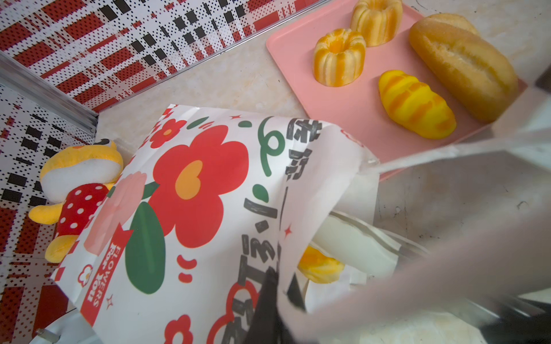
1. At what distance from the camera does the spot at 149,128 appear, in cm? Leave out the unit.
41.6
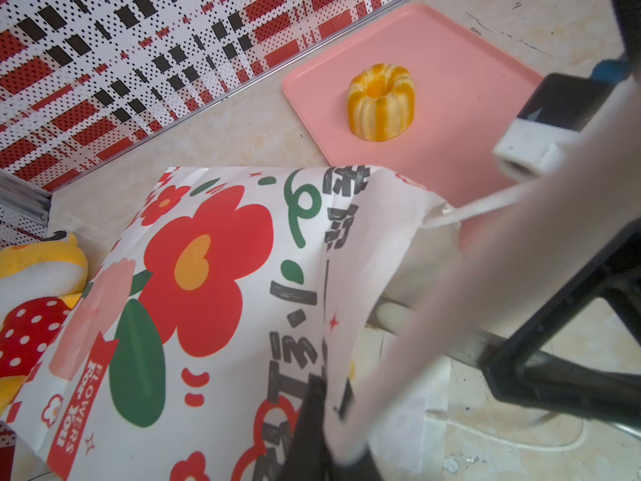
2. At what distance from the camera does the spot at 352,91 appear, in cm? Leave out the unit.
33.3
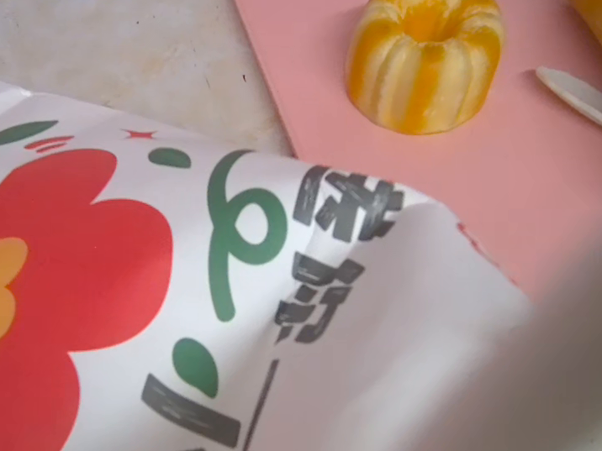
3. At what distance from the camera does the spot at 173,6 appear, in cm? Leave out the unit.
44.1
